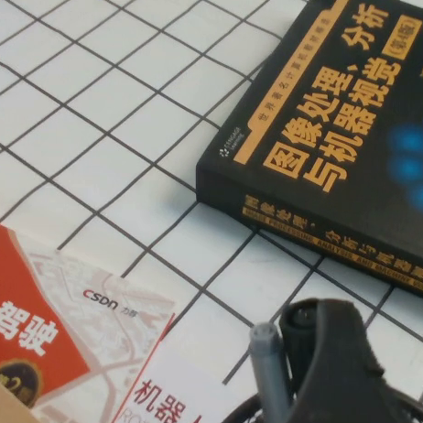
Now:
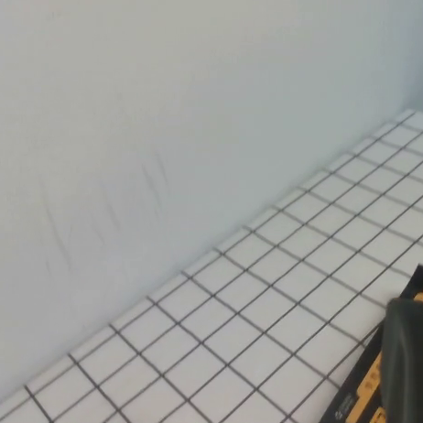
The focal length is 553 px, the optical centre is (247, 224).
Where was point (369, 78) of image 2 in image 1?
out of view
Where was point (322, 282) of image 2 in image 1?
[194, 6]
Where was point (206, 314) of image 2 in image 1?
[28, 42]
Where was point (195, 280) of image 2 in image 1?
[10, 0]
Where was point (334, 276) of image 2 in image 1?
[209, 0]
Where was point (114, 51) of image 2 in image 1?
out of view
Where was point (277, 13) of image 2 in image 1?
out of view
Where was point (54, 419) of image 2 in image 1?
out of view
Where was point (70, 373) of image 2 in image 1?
out of view
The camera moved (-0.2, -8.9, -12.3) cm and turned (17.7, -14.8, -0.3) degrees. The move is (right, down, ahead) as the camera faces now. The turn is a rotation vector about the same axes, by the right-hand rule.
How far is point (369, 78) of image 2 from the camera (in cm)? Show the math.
Same point in image 1: out of view, so can't triangulate
Depth by eye ≈ 74.1 cm
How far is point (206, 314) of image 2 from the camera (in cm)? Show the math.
Same point in image 1: (28, 42)
Lens distortion: small
With the camera's turn undone = (28, 42) rotated by (-17.7, 14.8, 0.3) degrees = (189, 225)
Shift in y = 225 - 314 = -89 px
Pixels from centre = 225 - 224 = 1 px
Depth = (focal length × move down - pixels from centre × move ahead) / shift = (553 × (-8.9) - 1 × (-12.3)) / (-89) = (-4921.7 - (-12.3)) / (-89) = -4909.4 / (-89) = 55.2 cm
